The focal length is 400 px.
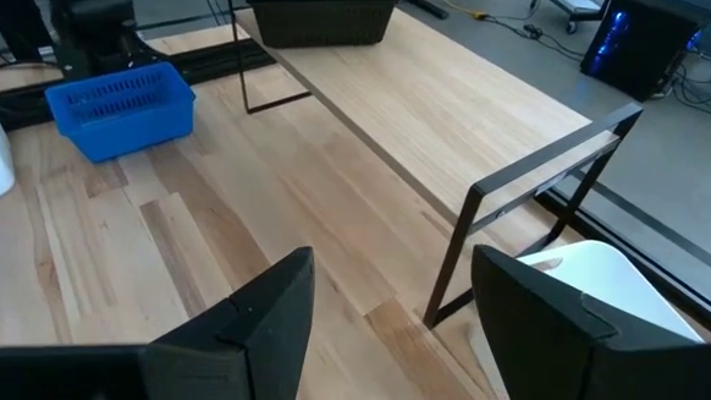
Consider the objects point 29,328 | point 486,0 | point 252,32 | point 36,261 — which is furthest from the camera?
point 486,0

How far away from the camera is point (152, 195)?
0.468 meters

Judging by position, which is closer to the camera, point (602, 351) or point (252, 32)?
point (602, 351)

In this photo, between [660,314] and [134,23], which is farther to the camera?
[134,23]

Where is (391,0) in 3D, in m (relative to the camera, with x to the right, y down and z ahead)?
(0.039, -0.214, 0.419)

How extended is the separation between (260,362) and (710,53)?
3462 millimetres

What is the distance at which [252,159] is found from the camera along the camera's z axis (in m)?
0.522

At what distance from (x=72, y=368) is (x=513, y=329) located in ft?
0.249

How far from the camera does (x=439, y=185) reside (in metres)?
0.291

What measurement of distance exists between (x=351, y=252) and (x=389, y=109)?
15.9cm

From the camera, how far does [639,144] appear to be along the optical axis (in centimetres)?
206.1

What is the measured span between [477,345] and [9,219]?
1.653 feet

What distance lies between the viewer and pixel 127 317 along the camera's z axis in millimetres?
361

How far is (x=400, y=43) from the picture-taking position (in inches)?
17.73

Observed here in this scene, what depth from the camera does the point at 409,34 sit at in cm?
47.1

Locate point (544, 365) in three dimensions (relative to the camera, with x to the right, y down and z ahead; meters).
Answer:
(0.035, 0.030, 0.072)

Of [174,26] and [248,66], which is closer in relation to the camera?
[248,66]

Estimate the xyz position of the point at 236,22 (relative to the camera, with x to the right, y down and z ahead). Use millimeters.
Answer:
(-150, -224, 495)

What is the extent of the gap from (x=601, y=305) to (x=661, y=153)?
2494 millimetres

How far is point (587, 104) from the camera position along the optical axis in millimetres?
2317

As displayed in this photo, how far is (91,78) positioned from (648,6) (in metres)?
2.874

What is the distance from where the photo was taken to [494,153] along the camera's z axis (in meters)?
0.319

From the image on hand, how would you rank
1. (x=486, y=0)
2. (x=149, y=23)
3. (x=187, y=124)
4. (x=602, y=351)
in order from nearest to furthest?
(x=602, y=351) → (x=187, y=124) → (x=149, y=23) → (x=486, y=0)
